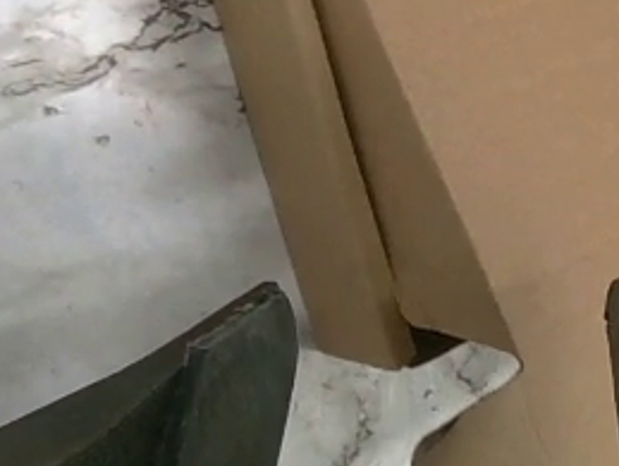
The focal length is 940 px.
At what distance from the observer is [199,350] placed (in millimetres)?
114

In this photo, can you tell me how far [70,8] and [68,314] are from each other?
0.058 metres

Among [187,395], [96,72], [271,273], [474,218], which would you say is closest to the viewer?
[187,395]

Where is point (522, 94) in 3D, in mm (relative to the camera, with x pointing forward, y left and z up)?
(179, -41, 27)

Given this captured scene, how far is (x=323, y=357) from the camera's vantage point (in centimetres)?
22.0

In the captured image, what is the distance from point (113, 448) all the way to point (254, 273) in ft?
0.401

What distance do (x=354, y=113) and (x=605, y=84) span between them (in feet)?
0.181

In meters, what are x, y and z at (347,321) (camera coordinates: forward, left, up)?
(0.200, -0.008, -0.018)

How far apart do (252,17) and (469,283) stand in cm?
6.9

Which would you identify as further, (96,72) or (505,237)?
(96,72)

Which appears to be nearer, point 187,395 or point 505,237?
point 187,395

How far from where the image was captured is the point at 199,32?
20.1 centimetres

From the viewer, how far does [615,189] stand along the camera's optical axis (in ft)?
0.604

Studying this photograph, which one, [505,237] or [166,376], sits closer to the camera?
[166,376]

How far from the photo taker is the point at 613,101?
19.0 centimetres

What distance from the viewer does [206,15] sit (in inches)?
7.95

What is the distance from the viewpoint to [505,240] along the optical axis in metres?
0.169

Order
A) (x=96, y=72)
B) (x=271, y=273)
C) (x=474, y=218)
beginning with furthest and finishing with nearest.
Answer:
(x=271, y=273) > (x=96, y=72) > (x=474, y=218)

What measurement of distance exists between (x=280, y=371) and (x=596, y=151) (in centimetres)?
8.3

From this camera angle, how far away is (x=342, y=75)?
0.178 meters

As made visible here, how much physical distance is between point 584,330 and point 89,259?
95mm

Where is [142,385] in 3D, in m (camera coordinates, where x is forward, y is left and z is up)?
(0.104, 0.017, -0.016)

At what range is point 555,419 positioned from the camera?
6.48 inches
